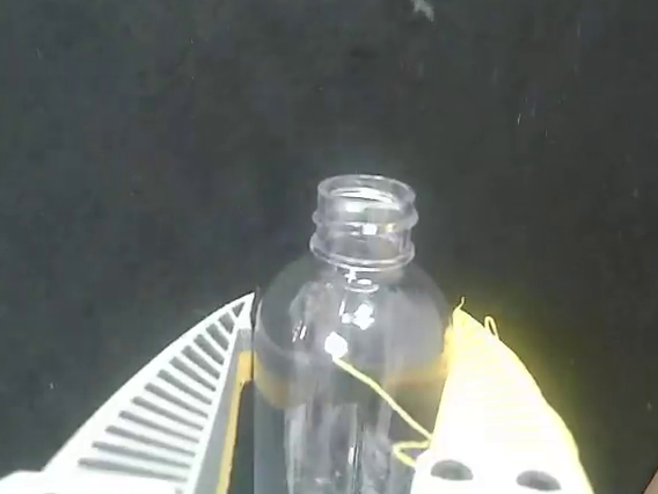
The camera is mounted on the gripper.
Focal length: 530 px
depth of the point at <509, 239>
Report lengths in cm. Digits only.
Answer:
20.6
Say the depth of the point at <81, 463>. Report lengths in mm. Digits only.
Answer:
82
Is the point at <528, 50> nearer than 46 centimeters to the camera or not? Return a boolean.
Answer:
true
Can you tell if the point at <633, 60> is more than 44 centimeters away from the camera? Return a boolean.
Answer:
false
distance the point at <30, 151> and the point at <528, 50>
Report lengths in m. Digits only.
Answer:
0.200
